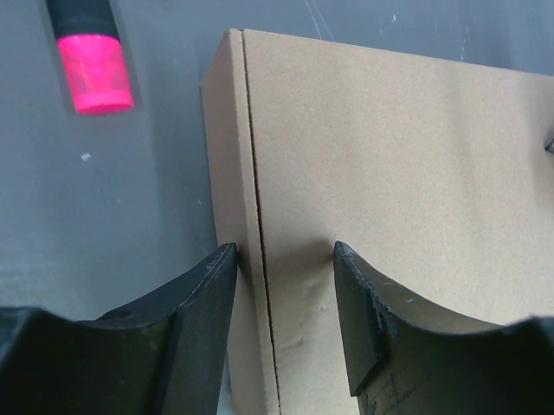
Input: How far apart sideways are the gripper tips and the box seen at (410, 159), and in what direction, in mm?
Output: 65 mm right
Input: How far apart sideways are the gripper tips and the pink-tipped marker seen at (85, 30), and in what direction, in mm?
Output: 92 mm left
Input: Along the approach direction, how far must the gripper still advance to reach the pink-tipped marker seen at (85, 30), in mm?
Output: 79 mm
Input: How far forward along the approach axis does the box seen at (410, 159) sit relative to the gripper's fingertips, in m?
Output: 0.050 m
